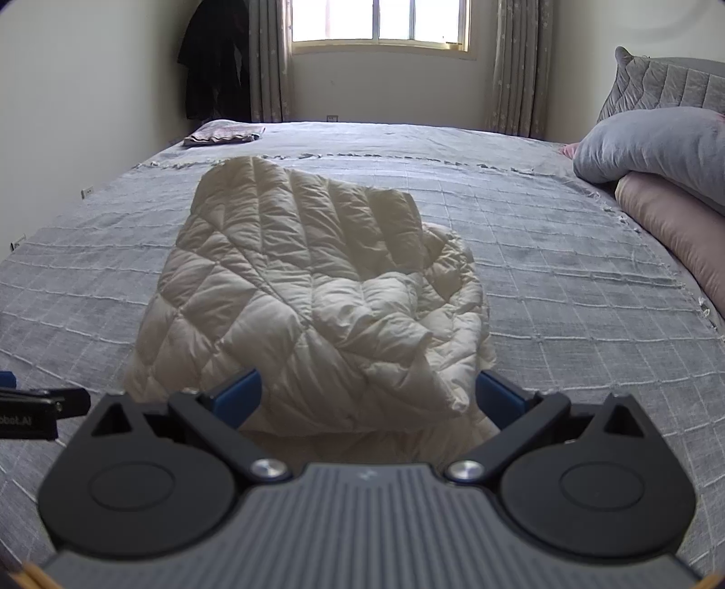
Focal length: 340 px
- small folded cloth pixel: x=224, y=134
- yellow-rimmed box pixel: Not in this picture.
